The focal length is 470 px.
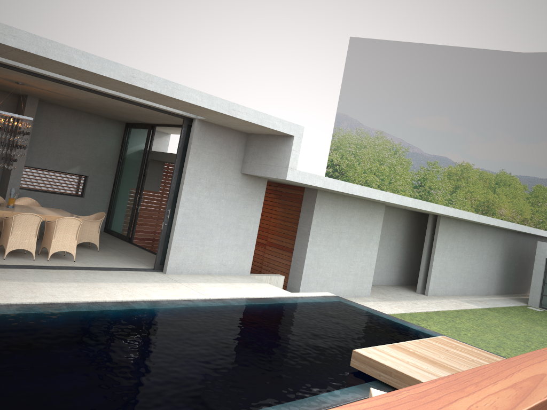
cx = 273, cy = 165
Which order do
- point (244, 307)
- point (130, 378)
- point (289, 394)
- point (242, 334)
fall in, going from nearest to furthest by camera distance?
point (130, 378) < point (289, 394) < point (242, 334) < point (244, 307)

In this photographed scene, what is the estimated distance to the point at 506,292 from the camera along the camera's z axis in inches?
884

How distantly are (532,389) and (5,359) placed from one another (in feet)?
16.2

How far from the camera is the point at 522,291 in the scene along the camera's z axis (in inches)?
942

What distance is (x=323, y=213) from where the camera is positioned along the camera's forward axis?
12869mm

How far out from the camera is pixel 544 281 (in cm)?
2006

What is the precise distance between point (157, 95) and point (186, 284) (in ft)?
12.1

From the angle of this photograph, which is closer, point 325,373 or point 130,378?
point 130,378

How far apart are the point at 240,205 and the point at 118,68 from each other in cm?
473

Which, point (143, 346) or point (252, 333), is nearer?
point (143, 346)

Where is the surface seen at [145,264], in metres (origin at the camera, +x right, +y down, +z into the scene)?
(-2.75, 2.12, 10.11)

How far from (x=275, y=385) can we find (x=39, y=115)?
1009cm

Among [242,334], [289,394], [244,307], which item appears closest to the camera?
[289,394]

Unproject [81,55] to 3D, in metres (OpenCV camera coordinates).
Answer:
(-2.71, -1.56, 6.69)

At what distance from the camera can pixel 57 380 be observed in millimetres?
4308

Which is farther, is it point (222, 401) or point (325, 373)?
point (325, 373)

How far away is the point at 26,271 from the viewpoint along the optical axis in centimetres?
786

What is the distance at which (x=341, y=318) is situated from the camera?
28.5 ft

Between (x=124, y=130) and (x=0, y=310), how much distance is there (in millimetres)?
8568

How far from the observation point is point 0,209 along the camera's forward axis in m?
8.90

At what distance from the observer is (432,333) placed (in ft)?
29.0

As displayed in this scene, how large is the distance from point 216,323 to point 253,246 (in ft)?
14.1

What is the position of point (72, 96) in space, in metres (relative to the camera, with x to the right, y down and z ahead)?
(-4.28, -1.47, 10.04)
